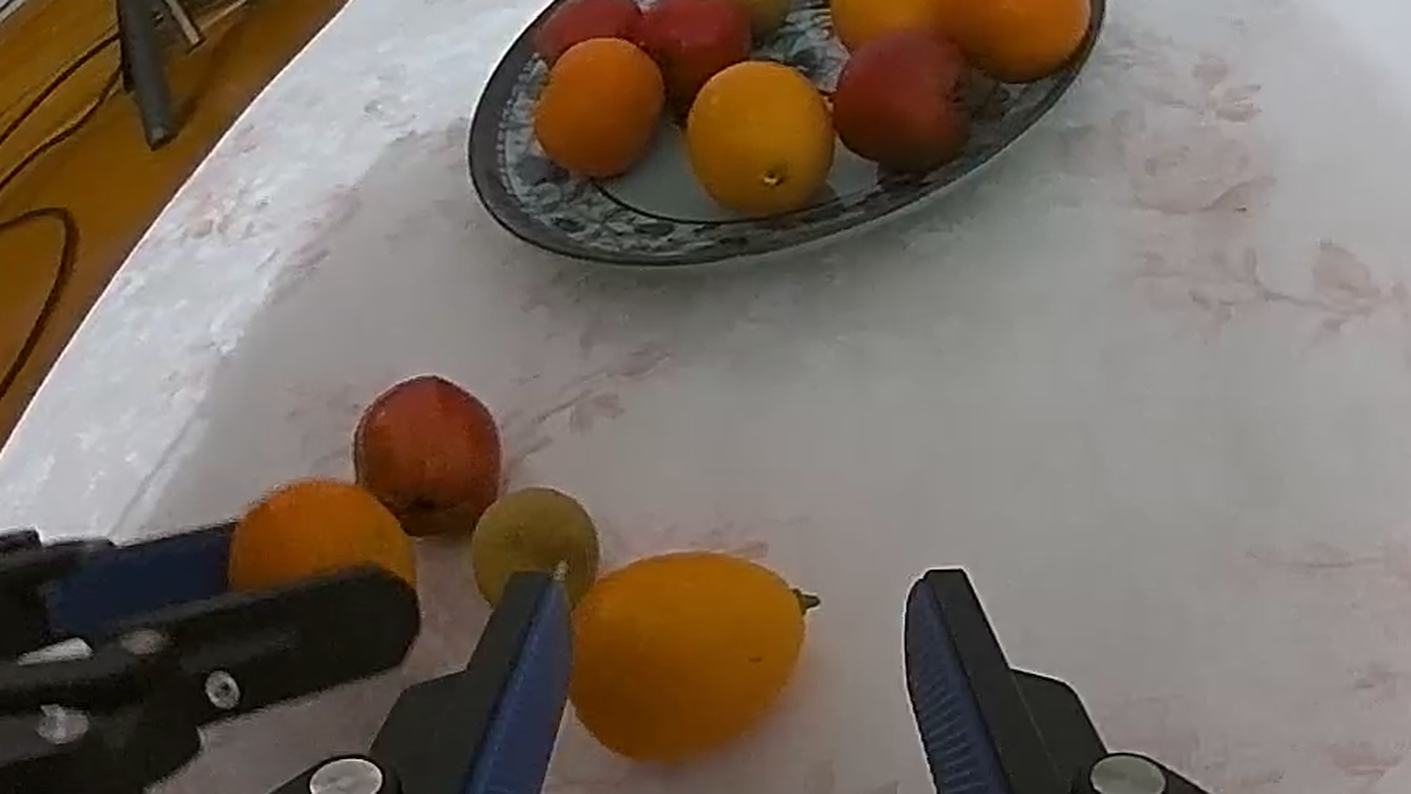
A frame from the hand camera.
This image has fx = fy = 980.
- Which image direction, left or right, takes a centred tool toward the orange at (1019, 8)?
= right
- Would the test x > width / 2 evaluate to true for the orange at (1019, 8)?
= yes
